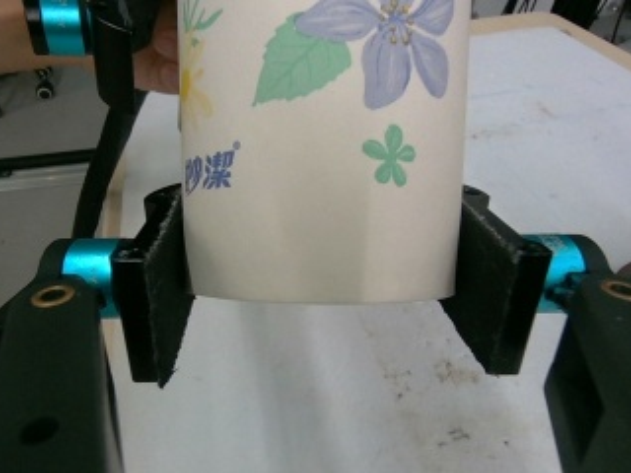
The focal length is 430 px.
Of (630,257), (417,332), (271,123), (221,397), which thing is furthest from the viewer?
(630,257)

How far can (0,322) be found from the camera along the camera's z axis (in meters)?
0.068

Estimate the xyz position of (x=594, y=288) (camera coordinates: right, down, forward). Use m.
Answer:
(0.046, 0.009, 0.076)

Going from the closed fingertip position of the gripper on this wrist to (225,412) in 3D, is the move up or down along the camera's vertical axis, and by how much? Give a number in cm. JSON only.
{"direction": "down", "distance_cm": 8.1}

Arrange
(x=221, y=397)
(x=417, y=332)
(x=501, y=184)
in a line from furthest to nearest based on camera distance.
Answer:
1. (x=501, y=184)
2. (x=417, y=332)
3. (x=221, y=397)

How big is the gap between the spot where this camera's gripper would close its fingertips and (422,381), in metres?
0.141

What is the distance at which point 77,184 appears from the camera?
125.9 centimetres

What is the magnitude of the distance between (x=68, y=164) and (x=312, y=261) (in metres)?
1.471

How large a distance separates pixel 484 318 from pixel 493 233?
1.7 cm

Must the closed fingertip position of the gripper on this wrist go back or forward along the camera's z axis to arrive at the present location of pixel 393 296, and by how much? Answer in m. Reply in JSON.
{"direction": "back", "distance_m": 0.032}

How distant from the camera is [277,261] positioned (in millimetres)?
77

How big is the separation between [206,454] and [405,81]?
7.36 inches

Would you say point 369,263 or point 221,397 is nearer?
point 369,263

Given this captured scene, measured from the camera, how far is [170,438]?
198 millimetres

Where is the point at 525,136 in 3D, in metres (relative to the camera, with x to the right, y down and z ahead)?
(0.177, -0.084, 0.377)

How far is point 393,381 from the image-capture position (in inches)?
8.76

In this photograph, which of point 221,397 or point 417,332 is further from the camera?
point 417,332

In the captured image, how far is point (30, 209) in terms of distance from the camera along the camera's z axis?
117.7cm

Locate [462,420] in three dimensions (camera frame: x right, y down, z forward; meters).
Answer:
(0.069, 0.088, 0.210)

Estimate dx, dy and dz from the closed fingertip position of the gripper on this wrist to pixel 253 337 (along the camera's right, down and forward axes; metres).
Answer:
(-0.034, 0.050, 0.124)

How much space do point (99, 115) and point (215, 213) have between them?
5.473 feet

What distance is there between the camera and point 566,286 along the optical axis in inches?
3.30

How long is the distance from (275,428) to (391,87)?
17.8 cm

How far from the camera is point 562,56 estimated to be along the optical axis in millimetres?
484

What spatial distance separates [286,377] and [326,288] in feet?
0.522

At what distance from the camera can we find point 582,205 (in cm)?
31.7
